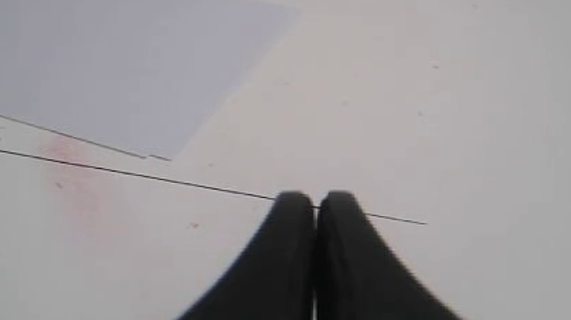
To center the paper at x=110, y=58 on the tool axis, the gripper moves 13.9 cm to the left and 8.1 cm down.
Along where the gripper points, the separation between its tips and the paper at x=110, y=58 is 37.4 cm.
